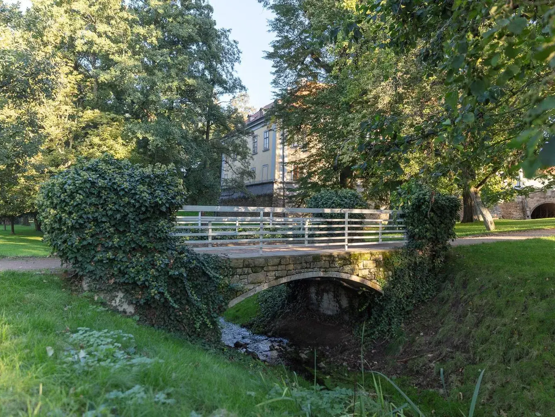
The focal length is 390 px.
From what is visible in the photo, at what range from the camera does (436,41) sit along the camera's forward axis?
5250 mm

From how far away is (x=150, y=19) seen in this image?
61.0 ft

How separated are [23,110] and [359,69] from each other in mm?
12524

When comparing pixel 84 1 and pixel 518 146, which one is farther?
pixel 84 1

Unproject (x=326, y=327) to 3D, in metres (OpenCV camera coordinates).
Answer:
(1.54, 3.72, 12.11)

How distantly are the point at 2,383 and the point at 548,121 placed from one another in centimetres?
493

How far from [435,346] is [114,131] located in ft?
47.1

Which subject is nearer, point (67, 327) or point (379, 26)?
point (67, 327)

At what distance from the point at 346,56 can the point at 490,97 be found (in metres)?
11.9

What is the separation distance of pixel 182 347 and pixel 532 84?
6006 millimetres

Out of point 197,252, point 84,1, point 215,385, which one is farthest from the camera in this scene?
point 84,1

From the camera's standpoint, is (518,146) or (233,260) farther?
(233,260)

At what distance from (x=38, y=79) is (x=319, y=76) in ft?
40.8

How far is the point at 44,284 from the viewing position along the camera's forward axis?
625 cm

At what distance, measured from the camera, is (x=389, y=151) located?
507 cm

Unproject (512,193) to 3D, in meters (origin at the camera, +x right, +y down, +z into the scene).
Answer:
(4.38, -0.27, 7.19)

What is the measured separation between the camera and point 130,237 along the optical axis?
642 cm

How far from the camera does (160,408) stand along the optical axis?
9.42 ft

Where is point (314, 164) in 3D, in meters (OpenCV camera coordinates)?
(1.91, -2.30, 20.09)

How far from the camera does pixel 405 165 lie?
13508 millimetres

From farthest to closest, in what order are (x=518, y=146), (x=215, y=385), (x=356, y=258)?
(x=356, y=258) → (x=215, y=385) → (x=518, y=146)

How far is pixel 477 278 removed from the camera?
10194 millimetres

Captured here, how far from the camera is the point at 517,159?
5.65 meters
